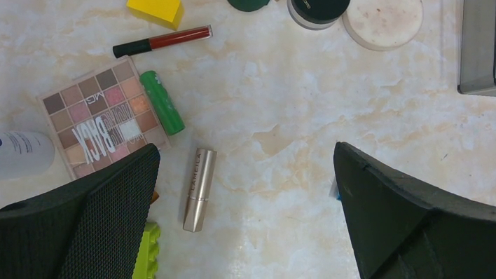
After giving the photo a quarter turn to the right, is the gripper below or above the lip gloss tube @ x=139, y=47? below
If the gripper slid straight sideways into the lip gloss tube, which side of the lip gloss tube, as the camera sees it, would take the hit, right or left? right
